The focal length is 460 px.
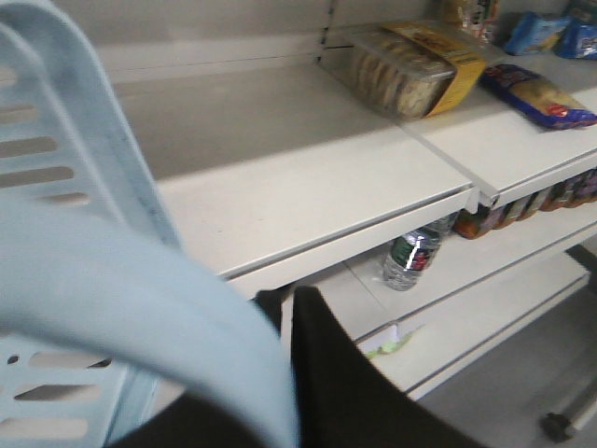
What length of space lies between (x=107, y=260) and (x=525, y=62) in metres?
1.09

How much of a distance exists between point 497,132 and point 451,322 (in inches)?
20.12

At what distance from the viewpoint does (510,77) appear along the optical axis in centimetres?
82.5

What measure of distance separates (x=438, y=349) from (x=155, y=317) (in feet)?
3.59

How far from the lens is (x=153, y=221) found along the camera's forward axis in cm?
25.2

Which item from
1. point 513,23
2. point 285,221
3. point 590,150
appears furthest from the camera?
point 513,23

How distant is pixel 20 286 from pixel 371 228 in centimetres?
45.3

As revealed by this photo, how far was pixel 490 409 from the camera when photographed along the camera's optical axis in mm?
1176

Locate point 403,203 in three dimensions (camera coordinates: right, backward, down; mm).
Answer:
(133, -529, 0)

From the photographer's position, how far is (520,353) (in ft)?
4.32

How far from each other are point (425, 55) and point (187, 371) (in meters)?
0.66

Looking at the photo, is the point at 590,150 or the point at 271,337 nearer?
the point at 271,337

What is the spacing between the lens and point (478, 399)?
3.884 feet

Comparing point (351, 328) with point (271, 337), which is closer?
point (271, 337)

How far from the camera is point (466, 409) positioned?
3.791 ft

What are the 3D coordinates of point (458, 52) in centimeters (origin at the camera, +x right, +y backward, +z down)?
(24.8, -67.1, -21.8)

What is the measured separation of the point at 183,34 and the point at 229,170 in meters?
0.23

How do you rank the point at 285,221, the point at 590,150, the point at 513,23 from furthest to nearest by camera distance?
the point at 513,23 > the point at 590,150 > the point at 285,221

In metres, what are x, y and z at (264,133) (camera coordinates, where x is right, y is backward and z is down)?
(-0.028, -0.573, -0.086)

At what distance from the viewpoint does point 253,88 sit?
0.65m

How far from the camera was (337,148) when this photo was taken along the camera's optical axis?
1.916 ft

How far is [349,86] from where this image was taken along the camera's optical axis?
721 mm

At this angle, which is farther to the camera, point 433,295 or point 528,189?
point 433,295
